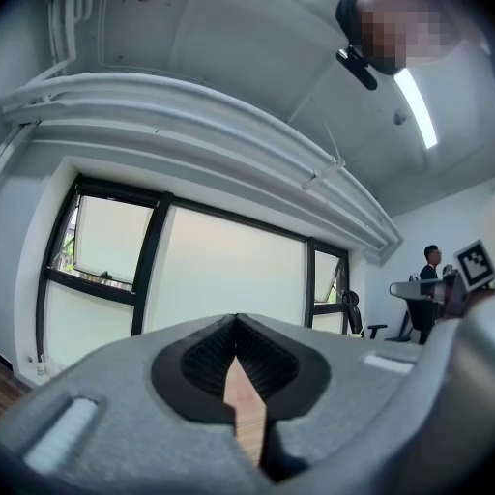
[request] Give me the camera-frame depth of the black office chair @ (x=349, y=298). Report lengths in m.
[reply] 1.22 m from the camera.
